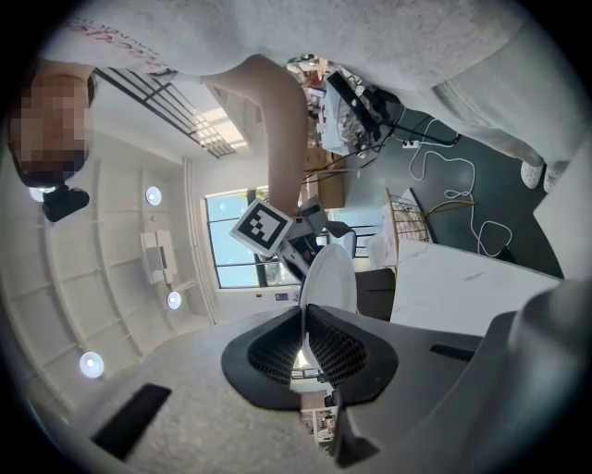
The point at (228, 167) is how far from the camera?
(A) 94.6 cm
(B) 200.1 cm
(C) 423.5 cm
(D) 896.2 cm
C
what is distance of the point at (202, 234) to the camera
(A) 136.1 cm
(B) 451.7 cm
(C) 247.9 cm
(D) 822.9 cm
B
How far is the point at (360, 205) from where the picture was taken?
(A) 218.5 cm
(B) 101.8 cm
A
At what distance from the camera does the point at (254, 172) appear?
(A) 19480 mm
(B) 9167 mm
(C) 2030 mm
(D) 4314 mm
D
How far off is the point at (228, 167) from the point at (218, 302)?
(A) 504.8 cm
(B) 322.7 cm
A
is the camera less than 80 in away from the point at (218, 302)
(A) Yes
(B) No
B
